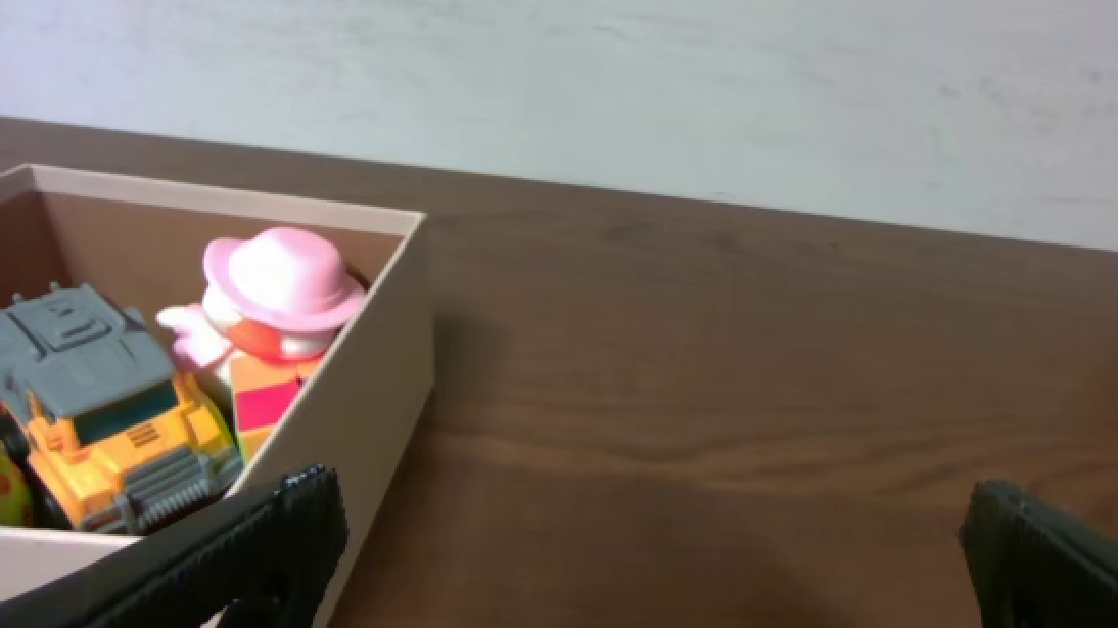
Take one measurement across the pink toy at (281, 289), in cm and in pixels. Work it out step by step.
Actual size ≈ 8.2 cm
Endpoints: (174, 342), (342, 261)
Apparent size = √((342 − 174)² + (342 − 261)²) = 187 px
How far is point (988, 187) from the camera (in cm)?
63.2
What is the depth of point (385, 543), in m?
0.273
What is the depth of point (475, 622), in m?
0.249
